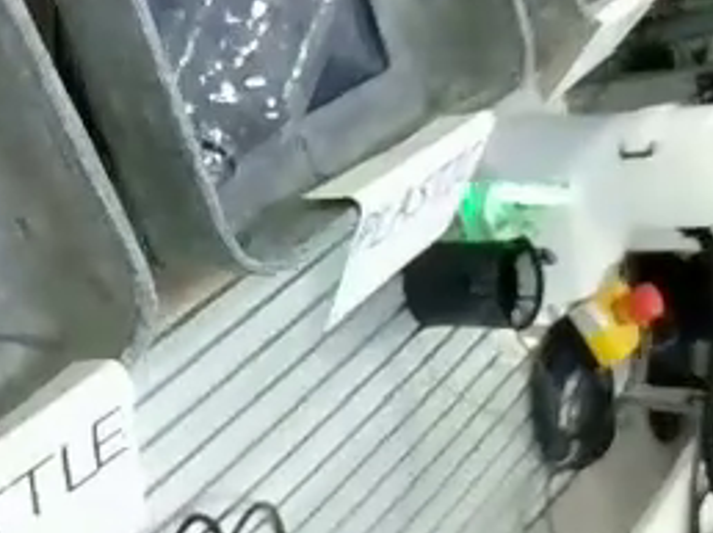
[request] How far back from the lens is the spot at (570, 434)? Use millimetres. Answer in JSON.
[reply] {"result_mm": 1086}
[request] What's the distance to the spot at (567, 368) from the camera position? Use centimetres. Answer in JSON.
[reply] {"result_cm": 107.0}
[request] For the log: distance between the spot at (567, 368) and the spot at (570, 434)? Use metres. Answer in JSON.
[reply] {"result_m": 0.077}
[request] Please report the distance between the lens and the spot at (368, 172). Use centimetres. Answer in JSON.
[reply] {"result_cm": 54.1}
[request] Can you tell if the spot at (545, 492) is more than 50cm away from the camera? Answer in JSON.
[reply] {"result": true}
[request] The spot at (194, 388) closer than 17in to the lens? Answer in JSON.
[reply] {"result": false}
